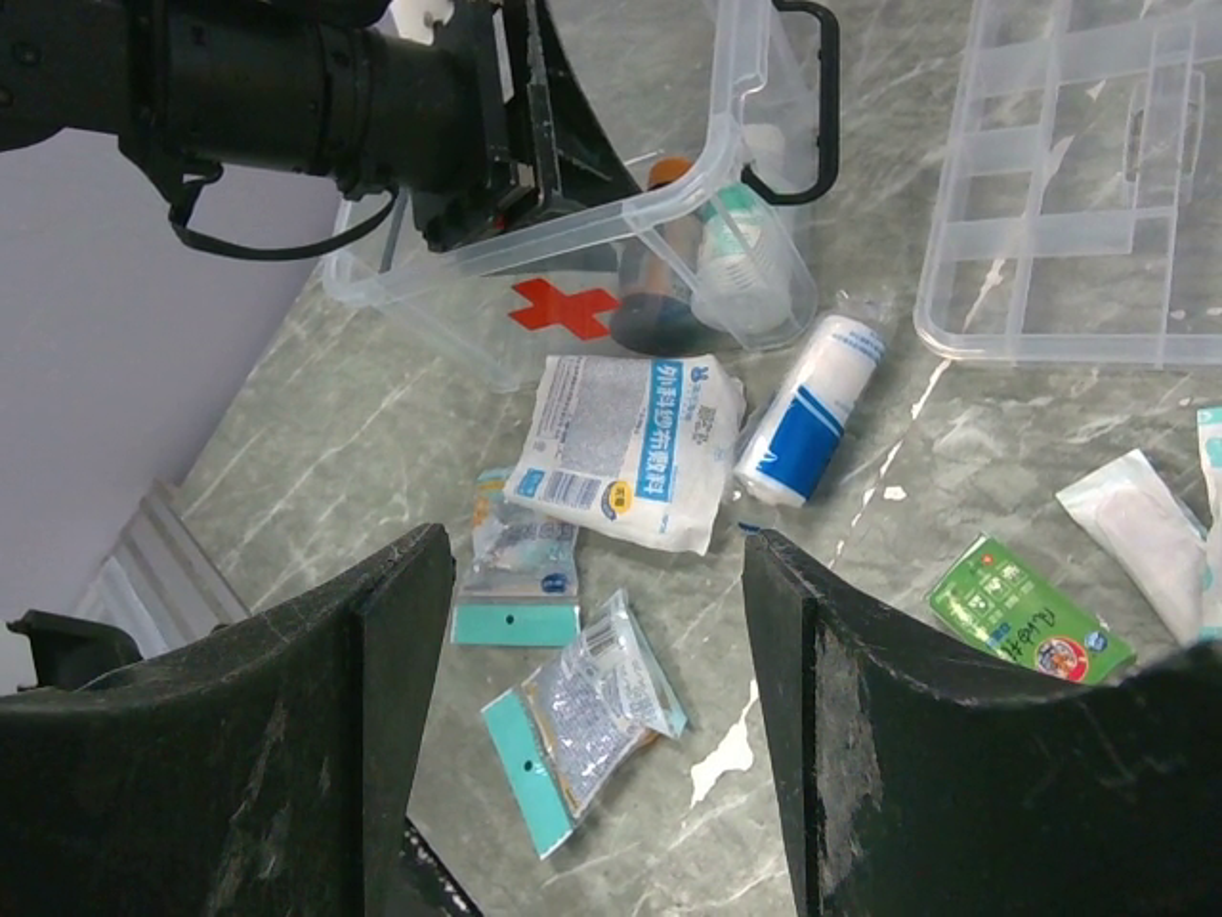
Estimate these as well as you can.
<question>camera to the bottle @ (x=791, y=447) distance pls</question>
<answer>About 30.9 cm from the camera.</answer>
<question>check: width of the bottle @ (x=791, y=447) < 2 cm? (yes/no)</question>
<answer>no</answer>
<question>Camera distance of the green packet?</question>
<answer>25.7 cm, roughly.</answer>
